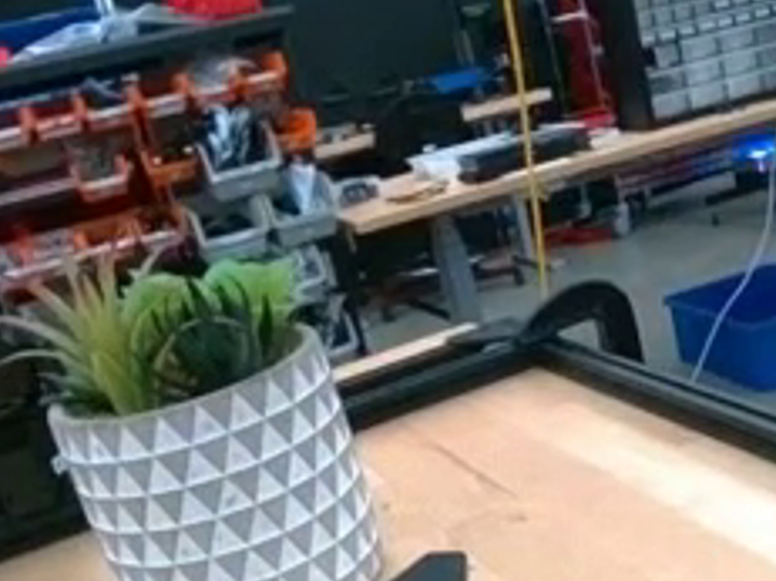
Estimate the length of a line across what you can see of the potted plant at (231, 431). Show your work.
True size ≈ 12.5 cm
Edge pixels: (78, 500), (333, 386)
Size in the image = √((333 − 78)² + (500 − 386)²) = 279 px
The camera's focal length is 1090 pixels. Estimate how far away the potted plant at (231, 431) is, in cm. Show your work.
Depth = focal length × true size ÷ size in the image = 1090 × 12.5 ÷ 279 = 48.8 cm
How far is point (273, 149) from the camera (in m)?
2.16
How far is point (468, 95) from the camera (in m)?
3.53
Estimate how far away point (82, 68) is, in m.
2.02
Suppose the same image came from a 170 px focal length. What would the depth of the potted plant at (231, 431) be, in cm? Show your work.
Depth = focal length × true size ÷ size in the image = 170 × 12.5 ÷ 279 = 7.6 cm
